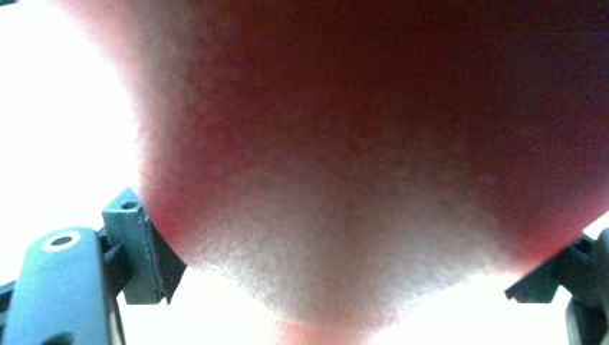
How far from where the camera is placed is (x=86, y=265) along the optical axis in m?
0.061

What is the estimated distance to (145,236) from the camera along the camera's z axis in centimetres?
7.3

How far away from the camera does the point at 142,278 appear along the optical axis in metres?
0.078
